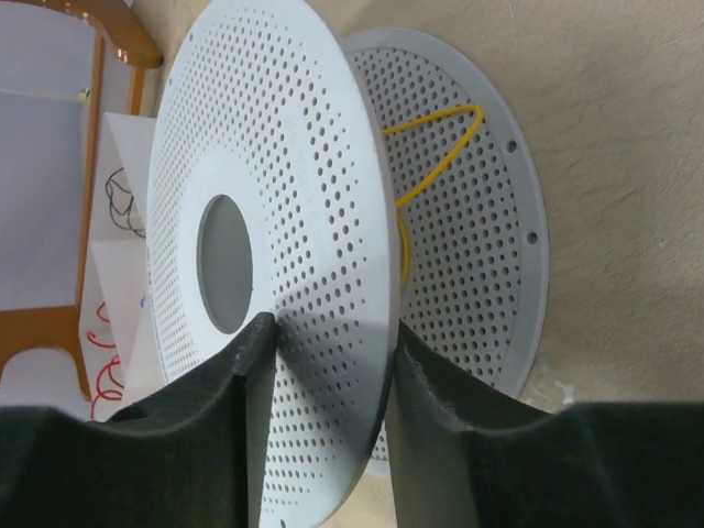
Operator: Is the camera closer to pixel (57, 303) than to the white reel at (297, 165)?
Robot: Nope
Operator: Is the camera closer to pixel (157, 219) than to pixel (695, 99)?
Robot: Nope
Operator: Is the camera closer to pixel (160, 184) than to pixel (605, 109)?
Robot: Nope
